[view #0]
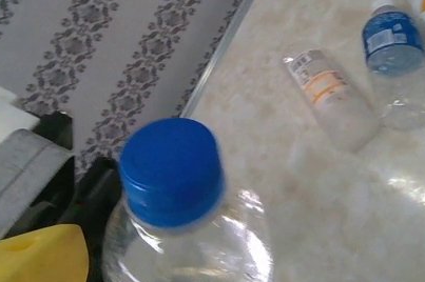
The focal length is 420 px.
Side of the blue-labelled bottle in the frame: right.
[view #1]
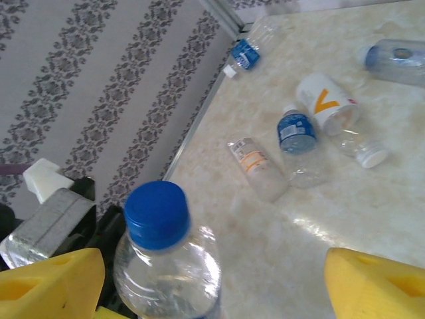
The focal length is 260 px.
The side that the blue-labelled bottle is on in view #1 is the right.
